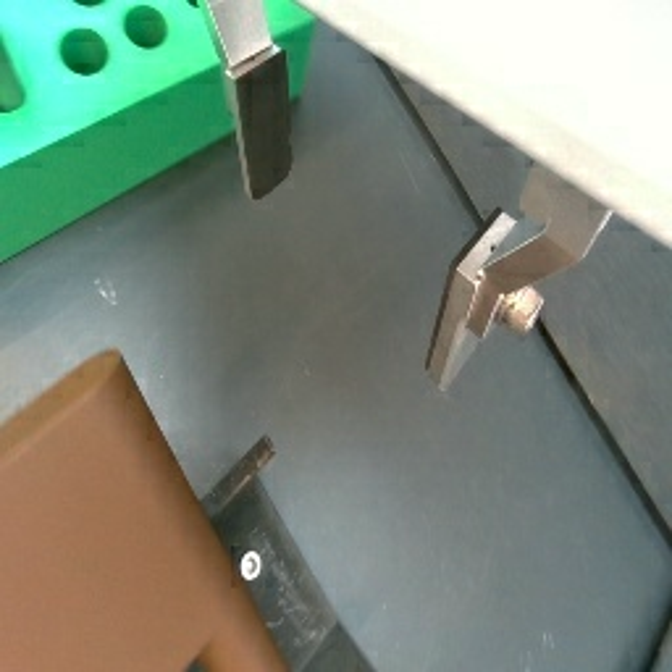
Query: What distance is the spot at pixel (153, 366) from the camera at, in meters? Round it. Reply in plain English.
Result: Relative to the camera, the spot at pixel (153, 366) sits at a depth of 0.22 meters.
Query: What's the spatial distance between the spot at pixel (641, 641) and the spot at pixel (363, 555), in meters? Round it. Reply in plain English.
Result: As the crow flies, the spot at pixel (641, 641) to the spot at pixel (363, 555) is 0.19 meters.
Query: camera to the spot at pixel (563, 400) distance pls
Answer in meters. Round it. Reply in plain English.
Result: The spot at pixel (563, 400) lies at roughly 0.29 meters from the camera.
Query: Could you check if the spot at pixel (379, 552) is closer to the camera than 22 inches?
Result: Yes.
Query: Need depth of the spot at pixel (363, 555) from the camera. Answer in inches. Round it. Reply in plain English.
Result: The spot at pixel (363, 555) lies at roughly 9 inches from the camera.
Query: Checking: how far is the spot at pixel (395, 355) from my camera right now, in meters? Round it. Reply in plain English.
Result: The spot at pixel (395, 355) sits 0.26 meters from the camera.
